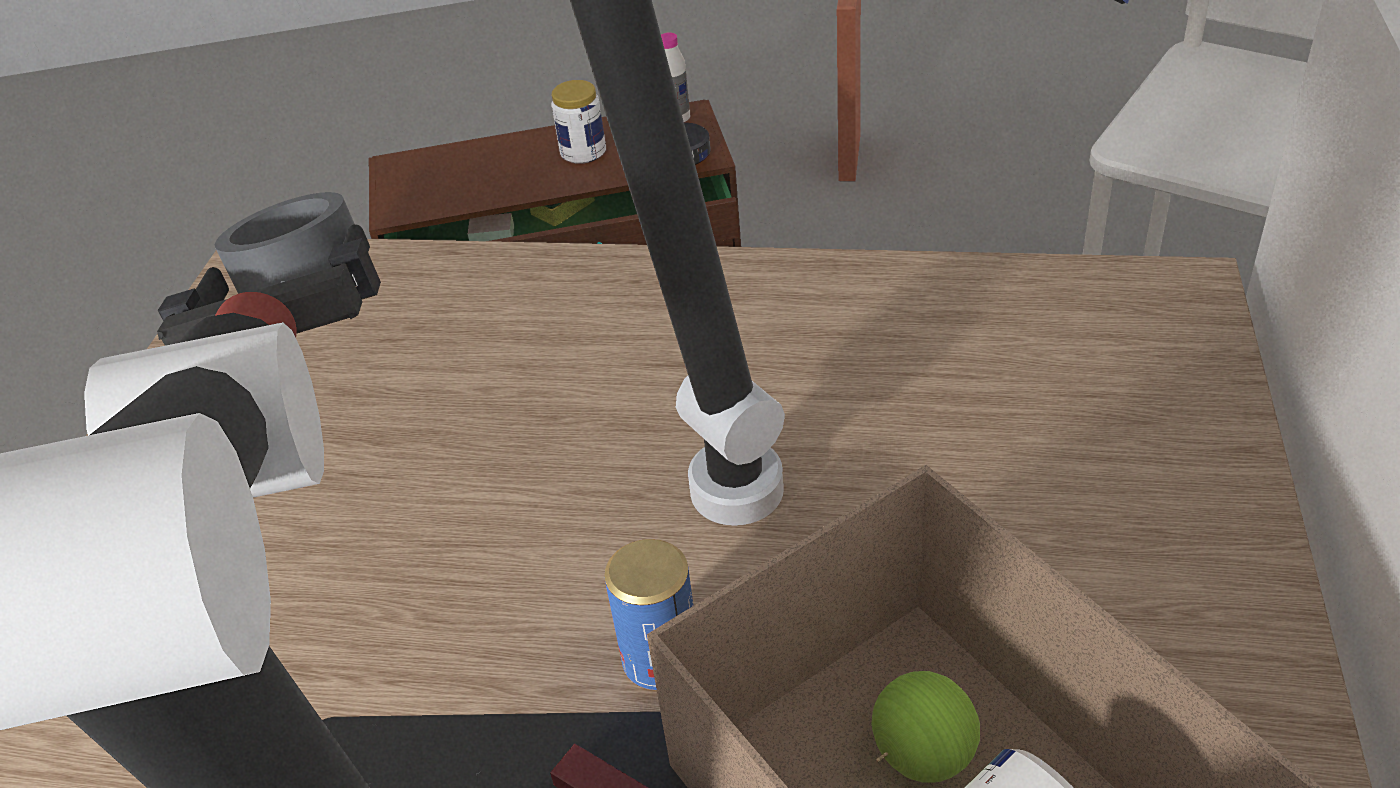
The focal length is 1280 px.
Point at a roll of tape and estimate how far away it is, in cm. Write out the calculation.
Pixel: (288, 248)
Edges: (222, 260), (352, 220)
Apparent span = sqrt((352 - 222)^2 + (260 - 220)^2) = 136 px
Real span: about 9.5 cm
Depth = focal length * real span / apparent span = 1280 * 9.5 / 136 = 89.4 cm
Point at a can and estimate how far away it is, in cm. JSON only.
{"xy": [645, 599], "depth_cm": 98.2}
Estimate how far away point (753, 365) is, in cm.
135.3
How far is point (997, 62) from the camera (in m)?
3.059
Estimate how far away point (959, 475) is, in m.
1.213
